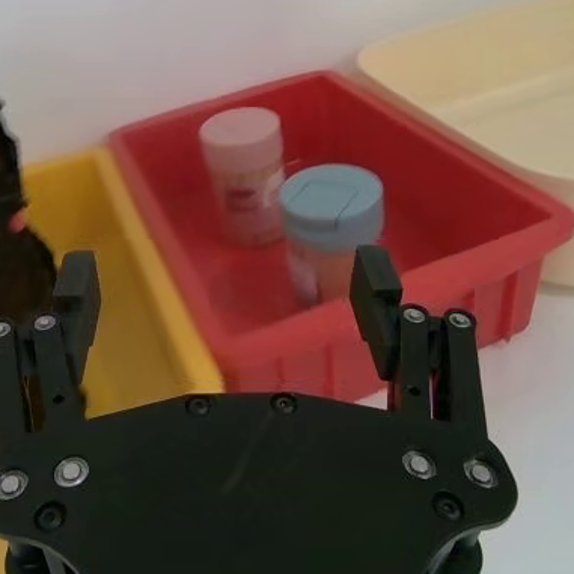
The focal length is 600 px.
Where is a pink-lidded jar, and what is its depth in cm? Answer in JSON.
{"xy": [241, 139], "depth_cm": 36.4}
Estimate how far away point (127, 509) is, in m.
0.100
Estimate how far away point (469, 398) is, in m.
0.133
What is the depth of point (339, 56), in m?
0.496
